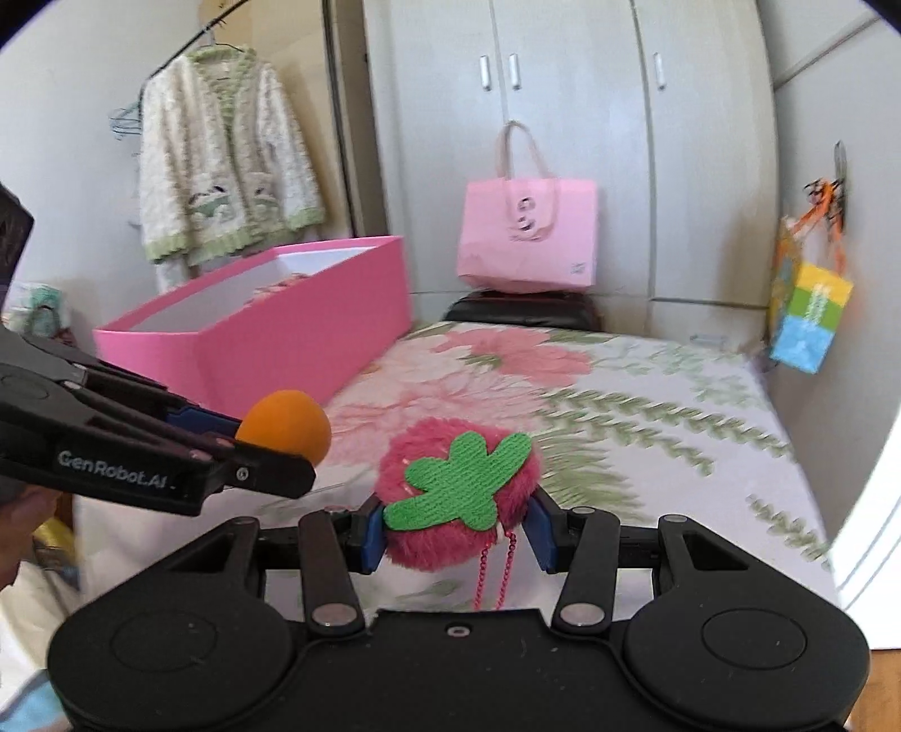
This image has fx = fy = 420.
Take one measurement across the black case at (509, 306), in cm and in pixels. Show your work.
Actual size: about 33.3 cm
Opposite edges: (456, 302), (599, 313)
Size in pixels = sqrt((599 - 456)^2 + (313 - 302)^2) = 143 px
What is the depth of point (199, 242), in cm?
88.6
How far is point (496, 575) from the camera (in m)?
0.190
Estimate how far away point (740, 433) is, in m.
0.263
